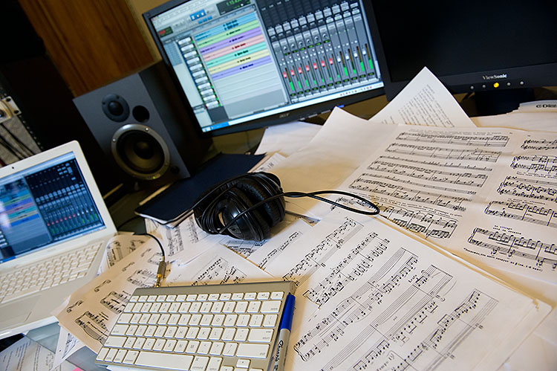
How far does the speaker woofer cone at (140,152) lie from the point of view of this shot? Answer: Roughly 110 cm.
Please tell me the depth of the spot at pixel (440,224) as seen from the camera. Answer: Roughly 65 cm.
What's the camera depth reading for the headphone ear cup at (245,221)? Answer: Around 72 cm.
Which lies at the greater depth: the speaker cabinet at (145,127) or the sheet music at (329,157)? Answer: It's the speaker cabinet.
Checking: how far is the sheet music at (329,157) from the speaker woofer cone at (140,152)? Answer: Looks like 48 cm.
